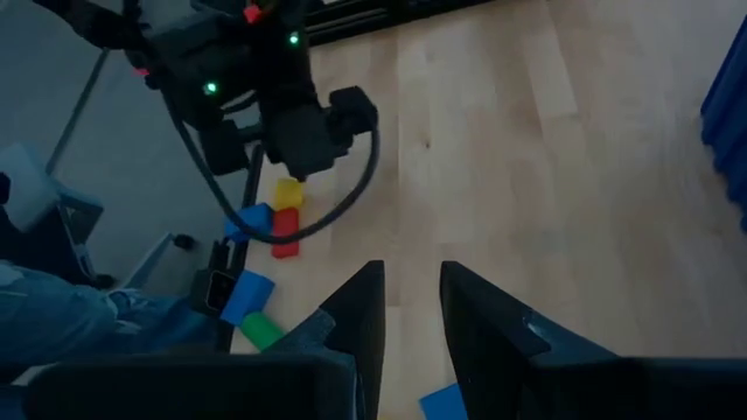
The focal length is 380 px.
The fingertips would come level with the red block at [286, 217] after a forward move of 346 millimeters.
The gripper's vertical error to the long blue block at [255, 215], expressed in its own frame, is 115 millimeters down.
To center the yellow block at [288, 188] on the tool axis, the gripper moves 128 millimeters to the left and 93 millimeters down.
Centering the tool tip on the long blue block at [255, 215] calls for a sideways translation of 163 millimeters to the left.
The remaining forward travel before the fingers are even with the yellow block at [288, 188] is 387 millimeters.
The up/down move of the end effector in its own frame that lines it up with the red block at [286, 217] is 119 millimeters down.
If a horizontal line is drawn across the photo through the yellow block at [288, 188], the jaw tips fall below it.
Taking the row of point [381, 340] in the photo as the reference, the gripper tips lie above it.
